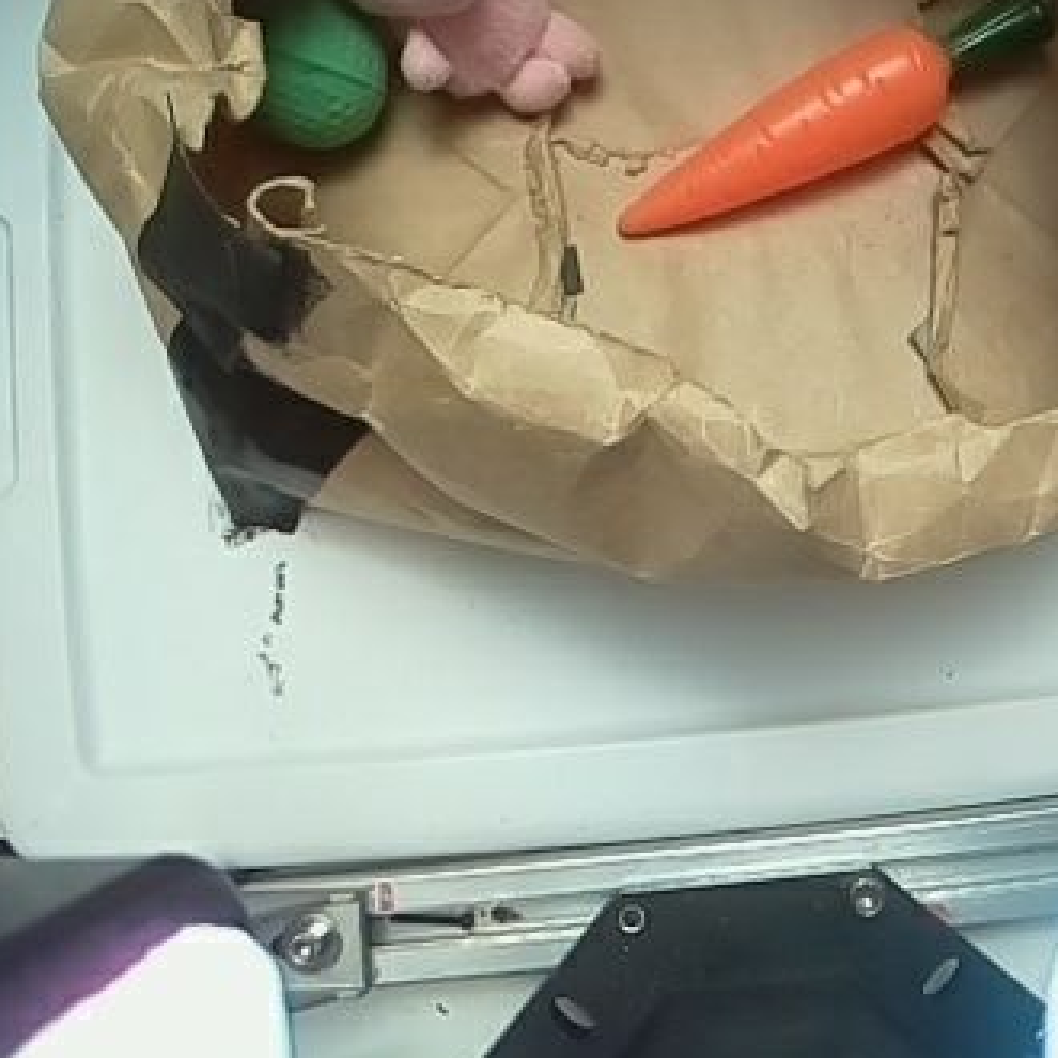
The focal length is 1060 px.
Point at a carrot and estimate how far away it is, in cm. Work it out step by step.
Pixel: (876, 97)
Edges: (620, 224), (1050, 9)
Apparent size = sqrt((1050 - 620)^2 + (224 - 9)^2) = 481 px
Real size: about 12.8 cm
Distance = focal length * real size / apparent size = 1060 * 12.8 / 481 = 28.2 cm
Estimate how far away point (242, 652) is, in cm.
28.7
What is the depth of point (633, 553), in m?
0.20
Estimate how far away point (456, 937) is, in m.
0.28
